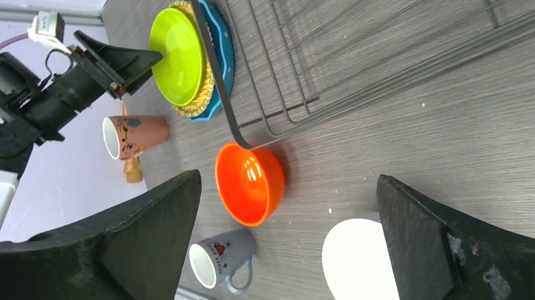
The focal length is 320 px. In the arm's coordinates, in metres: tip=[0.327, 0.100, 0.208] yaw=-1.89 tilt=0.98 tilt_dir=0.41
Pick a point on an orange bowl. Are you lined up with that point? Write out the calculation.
Orange bowl: pixel (250, 170)
Where the gripper would land if lowered straight down: (442, 128)
Offset right in the picture ≈ -0.241 m
Offset up in the picture ≈ -0.086 m
Picture right, in the arm's axes = (cos(yaw), sin(yaw)) = (cos(-1.89), sin(-1.89)) = (-0.314, -0.949)
Picture up, in the arm's axes = (-sin(yaw), cos(yaw)) = (0.949, -0.314)
Move = offset right * picture right + offset up * picture up = -0.241 * (-0.314, -0.949) + (-0.086) * (0.949, -0.314) = (-0.006, 0.256) m
New position = tip + move = (0.327, 0.100) + (-0.006, 0.256) = (0.321, 0.356) m
Length of the move = sqrt((-0.006)^2 + 0.256^2) = 0.256 m
Lined up (within 0.02 m)? 0.256 >= 0.02, so no
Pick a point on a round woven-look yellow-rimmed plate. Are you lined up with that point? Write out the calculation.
Round woven-look yellow-rimmed plate: pixel (191, 110)
Where the gripper would land if lowered straight down: (442, 128)
Offset right in the picture ≈ -0.376 m
Offset up in the picture ≈ -0.013 m (as if seen from straight overhead; perspective puts the point's pixel above the landing spot)
Picture right, in the arm's axes = (cos(yaw), sin(yaw)) = (cos(-1.89), sin(-1.89)) = (-0.314, -0.949)
Picture up, in the arm's axes = (-sin(yaw), cos(yaw)) = (0.949, -0.314)
Move = offset right * picture right + offset up * picture up = -0.376 * (-0.314, -0.949) + (-0.013) * (0.949, -0.314) = (0.106, 0.361) m
New position = tip + move = (0.327, 0.100) + (0.106, 0.361) = (0.433, 0.461) m
Length of the move = sqrt(0.106^2 + 0.361^2) = 0.376 m
Lined up (within 0.02 m)? 0.376 >= 0.02, so no
